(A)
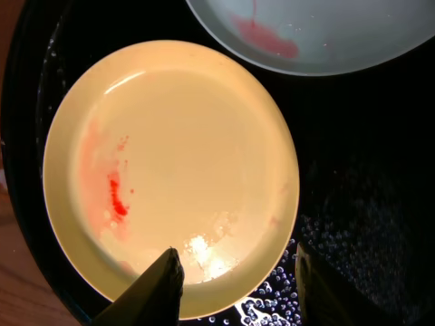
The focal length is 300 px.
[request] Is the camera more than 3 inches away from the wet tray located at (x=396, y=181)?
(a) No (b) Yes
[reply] b
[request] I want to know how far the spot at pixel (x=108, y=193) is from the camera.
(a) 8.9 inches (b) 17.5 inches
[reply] a
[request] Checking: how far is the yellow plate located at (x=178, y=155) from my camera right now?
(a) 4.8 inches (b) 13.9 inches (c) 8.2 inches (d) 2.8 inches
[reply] c
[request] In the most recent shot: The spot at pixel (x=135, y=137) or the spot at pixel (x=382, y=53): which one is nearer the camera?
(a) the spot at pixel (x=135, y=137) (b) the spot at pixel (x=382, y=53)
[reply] b
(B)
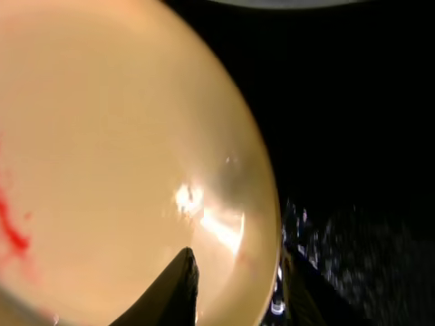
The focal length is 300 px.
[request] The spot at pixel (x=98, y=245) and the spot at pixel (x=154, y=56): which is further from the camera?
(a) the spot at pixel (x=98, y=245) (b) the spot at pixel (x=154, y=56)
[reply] a
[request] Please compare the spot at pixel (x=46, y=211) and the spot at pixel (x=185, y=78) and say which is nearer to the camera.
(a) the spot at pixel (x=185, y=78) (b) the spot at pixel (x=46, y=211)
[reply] a
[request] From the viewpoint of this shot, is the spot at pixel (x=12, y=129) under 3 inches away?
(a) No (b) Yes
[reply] a
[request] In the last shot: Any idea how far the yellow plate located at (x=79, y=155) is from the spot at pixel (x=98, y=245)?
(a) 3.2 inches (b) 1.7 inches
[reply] b
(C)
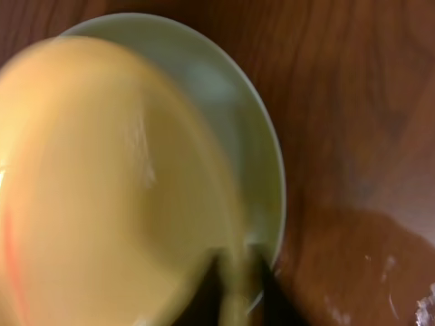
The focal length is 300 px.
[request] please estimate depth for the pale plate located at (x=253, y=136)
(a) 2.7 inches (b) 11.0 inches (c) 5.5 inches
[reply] c
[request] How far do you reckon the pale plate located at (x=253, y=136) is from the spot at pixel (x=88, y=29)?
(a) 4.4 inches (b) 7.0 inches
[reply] a
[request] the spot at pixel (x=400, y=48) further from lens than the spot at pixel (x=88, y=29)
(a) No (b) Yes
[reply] a
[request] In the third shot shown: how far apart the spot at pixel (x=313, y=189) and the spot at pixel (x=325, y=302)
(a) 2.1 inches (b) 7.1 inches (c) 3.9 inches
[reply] a
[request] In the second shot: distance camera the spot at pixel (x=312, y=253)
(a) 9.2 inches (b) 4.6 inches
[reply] b
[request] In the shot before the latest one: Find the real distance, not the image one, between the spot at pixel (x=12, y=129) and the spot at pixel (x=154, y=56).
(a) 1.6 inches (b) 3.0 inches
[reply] b
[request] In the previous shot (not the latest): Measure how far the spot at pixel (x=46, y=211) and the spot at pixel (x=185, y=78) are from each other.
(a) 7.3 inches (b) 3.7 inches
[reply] b
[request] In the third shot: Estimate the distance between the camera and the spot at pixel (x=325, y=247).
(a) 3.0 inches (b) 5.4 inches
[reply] b
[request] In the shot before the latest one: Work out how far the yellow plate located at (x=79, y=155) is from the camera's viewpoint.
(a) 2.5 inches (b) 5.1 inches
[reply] b
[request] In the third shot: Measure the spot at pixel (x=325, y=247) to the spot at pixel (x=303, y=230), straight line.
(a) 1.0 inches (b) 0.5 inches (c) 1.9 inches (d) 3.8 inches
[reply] b
